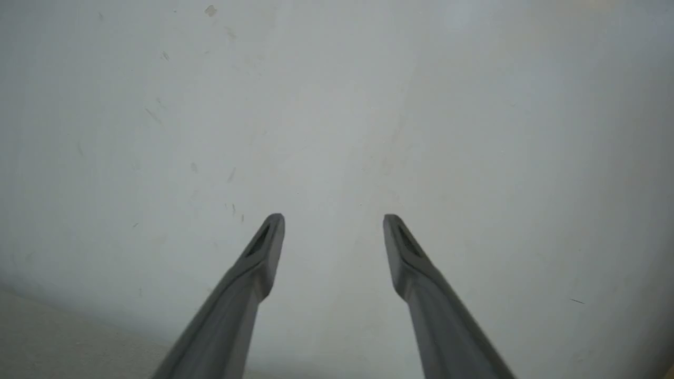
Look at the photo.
measured depth of the surface at column 429, row 128 (cm)	40.0
the surface at column 473, row 140 depth from viewpoint (cm)	40.3
camera-to-surface at column 169, row 122 distance (cm)	39.9
less depth (the surface at column 65, row 273 vs the surface at column 476, row 41)	surface at column 476, row 41
distance camera to the surface at column 254, row 135 (cm)	40.3
the surface at column 46, row 82 depth from viewpoint (cm)	38.7
